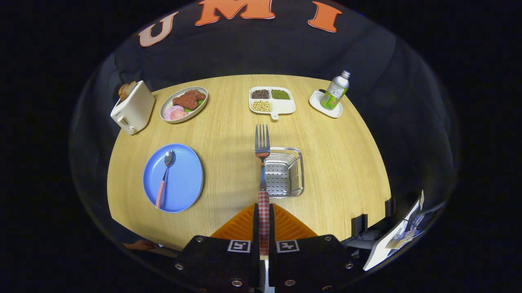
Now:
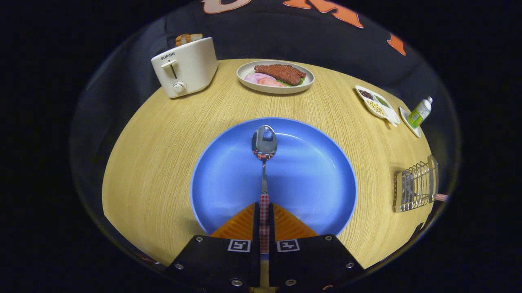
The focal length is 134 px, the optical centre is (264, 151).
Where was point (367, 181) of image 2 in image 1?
[229, 171]
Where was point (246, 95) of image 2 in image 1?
[166, 127]
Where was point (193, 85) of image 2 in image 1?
[139, 126]
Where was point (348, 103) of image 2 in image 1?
[234, 110]
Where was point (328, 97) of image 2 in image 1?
[216, 111]
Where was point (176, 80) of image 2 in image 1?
[128, 125]
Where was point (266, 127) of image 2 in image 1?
[168, 150]
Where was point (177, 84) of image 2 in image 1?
[130, 128]
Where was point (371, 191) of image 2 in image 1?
[232, 178]
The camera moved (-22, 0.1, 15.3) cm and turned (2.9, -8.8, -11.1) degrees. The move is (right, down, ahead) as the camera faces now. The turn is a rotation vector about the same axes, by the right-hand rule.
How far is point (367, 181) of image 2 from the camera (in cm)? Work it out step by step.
Same point in image 1: (229, 171)
Lens distortion: too large to triangulate
Depth by eye ≈ 16.8 cm
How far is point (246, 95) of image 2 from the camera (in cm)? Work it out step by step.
Same point in image 1: (166, 127)
Lens distortion: too large to triangulate
Depth by eye ≈ 26.5 cm
